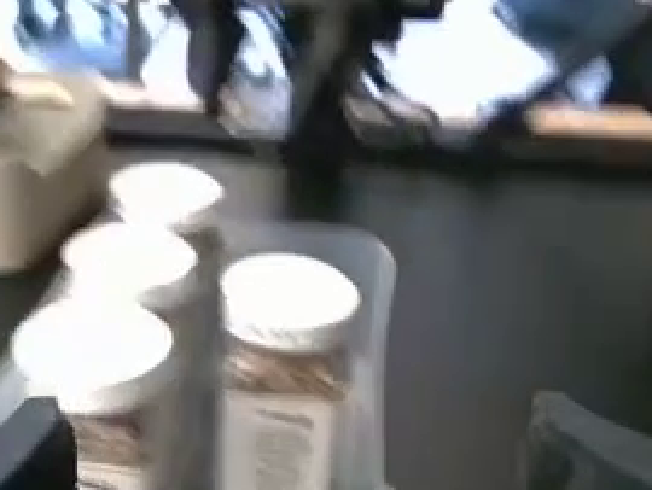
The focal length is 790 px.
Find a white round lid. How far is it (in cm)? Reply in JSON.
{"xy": [290, 298], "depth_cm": 28.7}
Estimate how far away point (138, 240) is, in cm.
32.3
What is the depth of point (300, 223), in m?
0.606
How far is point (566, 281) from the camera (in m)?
0.532
